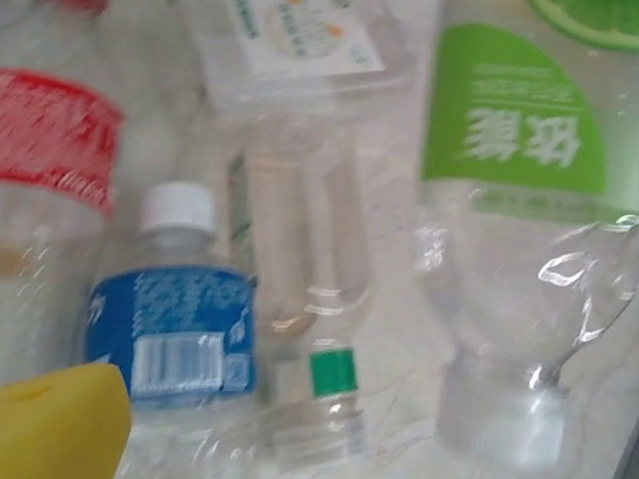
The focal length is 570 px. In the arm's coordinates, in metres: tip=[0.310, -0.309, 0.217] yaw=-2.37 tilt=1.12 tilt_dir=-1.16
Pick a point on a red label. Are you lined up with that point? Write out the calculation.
Red label: pixel (31, 127)
Where the gripper would land, going straight down: (123, 469)
Error right in the picture ≈ -0.071 m
Error up in the picture ≈ 0.102 m
Picture right, in the arm's axes = (cos(yaw), sin(yaw)) = (cos(-2.37), sin(-2.37)) = (-0.717, -0.697)
Picture up, in the arm's axes = (-sin(yaw), cos(yaw)) = (0.697, -0.717)
Move = error right × picture right + error up × picture up = -0.071 × (-0.717, -0.697) + 0.102 × (0.697, -0.717) = (0.122, -0.024) m
New position = tip + move = (0.310, -0.309) + (0.122, -0.024) = (0.432, -0.333) m
Length of the move = √(0.122² + (-0.024)²) = 0.124 m
Lined up (within 0.02 m)? 0.124 ≥ 0.02, so no
